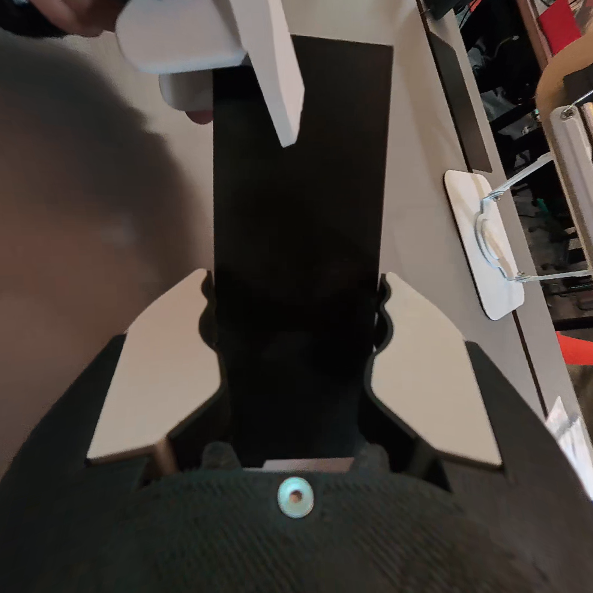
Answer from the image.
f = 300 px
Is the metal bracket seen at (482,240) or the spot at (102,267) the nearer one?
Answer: The spot at (102,267).
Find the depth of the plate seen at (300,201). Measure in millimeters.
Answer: 125 millimeters.
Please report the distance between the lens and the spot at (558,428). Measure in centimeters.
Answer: 49.0 centimeters.
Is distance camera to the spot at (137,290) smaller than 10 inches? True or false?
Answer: True.
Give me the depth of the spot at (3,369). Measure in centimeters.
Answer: 13.3 centimeters.
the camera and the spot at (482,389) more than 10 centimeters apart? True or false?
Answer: False.
